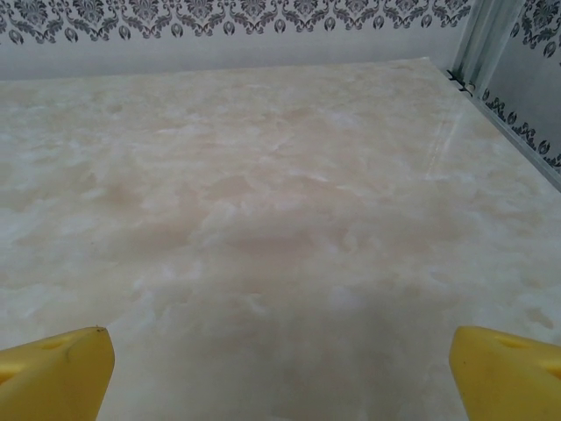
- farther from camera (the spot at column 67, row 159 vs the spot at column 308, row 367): The spot at column 67, row 159
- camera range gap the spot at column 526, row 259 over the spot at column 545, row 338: 0.04 m
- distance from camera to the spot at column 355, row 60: 0.44 m
